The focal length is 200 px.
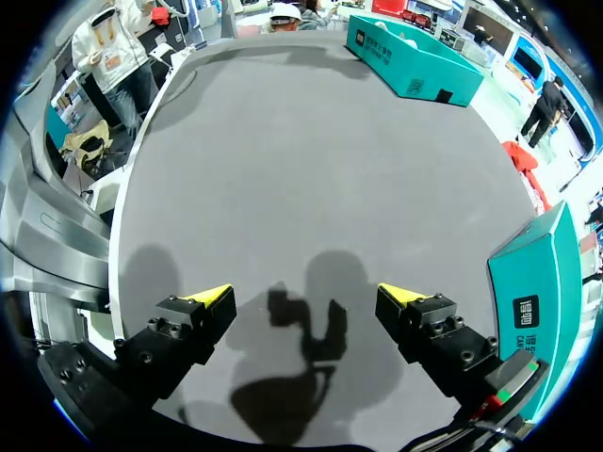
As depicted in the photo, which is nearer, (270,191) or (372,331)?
(372,331)

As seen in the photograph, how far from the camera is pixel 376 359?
0.606 ft

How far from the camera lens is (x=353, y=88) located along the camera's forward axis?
14.96 inches

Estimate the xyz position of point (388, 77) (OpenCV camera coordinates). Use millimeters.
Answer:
(208, -349, 382)

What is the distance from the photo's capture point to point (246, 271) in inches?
8.97

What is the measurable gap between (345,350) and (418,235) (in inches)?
7.08

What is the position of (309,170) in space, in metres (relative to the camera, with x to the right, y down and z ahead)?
(0.005, -0.066, 0.284)

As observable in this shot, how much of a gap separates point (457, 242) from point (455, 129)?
0.300m

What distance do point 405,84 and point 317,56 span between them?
10.98 inches

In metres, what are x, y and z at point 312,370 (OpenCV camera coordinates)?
(0.008, 0.180, 0.181)

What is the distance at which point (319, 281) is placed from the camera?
0.738 ft

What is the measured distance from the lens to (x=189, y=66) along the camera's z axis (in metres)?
0.480

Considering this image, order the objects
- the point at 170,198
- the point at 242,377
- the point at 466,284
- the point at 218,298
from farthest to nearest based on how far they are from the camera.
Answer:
the point at 170,198
the point at 466,284
the point at 242,377
the point at 218,298

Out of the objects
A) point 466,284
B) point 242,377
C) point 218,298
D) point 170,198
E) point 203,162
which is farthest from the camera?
point 203,162

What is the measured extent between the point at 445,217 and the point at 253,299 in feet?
0.980

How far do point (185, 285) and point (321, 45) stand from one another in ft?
2.534

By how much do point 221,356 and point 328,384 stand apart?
0.133 m

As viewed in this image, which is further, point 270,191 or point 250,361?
point 270,191

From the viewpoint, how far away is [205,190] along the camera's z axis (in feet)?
0.890

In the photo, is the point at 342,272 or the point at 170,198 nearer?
the point at 342,272

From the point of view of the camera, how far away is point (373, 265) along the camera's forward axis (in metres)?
0.232

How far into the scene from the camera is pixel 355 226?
252mm

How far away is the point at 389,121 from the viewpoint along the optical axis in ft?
1.103
